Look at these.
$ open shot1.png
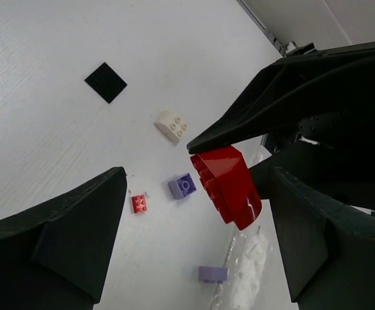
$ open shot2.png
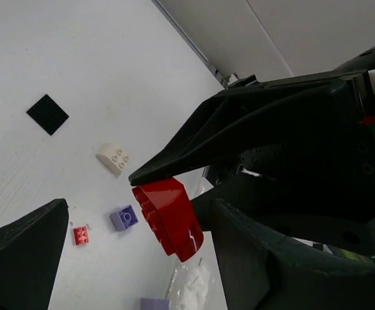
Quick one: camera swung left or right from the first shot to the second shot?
right
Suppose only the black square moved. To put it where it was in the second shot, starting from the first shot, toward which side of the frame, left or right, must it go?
left
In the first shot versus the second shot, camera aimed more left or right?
left
